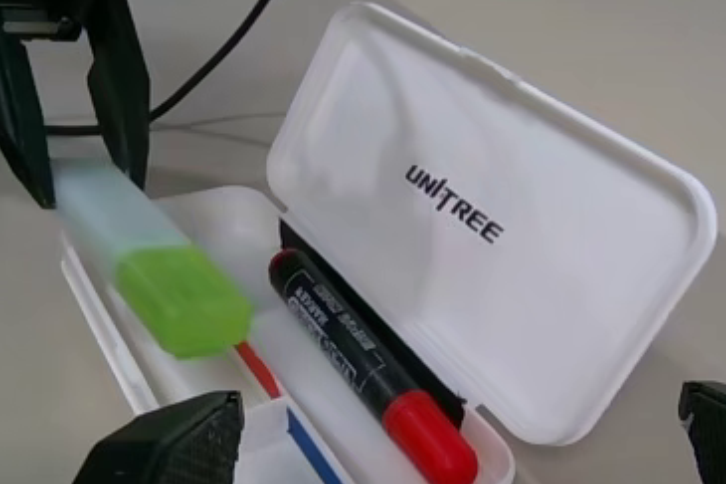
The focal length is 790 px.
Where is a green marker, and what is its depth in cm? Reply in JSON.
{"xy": [185, 301], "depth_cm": 21.4}
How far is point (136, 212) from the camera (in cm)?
24.6
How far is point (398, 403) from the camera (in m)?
0.213
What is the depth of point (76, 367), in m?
0.236
